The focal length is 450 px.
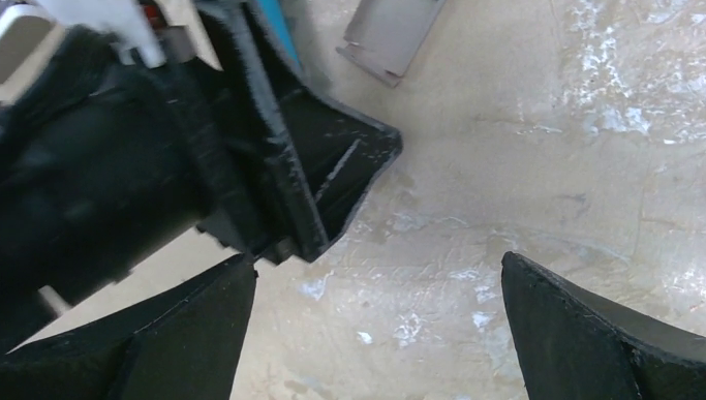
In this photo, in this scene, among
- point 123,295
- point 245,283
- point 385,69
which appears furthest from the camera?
point 123,295

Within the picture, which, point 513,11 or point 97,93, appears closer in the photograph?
point 97,93

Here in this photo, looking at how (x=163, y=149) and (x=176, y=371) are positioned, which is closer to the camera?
(x=176, y=371)

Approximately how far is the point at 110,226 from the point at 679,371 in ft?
0.484

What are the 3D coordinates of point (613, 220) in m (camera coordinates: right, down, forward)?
(0.130, 0.010, 0.215)

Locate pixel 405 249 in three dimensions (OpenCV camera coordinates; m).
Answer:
(0.032, 0.030, 0.267)

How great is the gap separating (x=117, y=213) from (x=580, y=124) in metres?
0.204

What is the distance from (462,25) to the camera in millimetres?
234

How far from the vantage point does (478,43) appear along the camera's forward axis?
232 millimetres

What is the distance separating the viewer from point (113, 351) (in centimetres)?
7.4

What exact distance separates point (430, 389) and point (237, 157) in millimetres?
197

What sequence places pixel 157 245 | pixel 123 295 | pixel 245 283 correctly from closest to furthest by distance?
pixel 245 283 → pixel 157 245 → pixel 123 295

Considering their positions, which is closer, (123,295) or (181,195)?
(181,195)

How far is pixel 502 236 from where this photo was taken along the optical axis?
0.240 m

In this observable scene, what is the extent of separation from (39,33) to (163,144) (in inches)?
12.53

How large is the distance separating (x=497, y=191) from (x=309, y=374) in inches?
7.20

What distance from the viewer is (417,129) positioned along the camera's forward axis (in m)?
0.253

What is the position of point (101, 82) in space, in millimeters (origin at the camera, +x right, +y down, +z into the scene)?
(-81, -38, 149)

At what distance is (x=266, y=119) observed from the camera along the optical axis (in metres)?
0.148

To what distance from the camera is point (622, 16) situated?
7.93 inches

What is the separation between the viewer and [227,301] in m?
0.124

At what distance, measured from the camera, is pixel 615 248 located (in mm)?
216

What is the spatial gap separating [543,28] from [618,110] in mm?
54
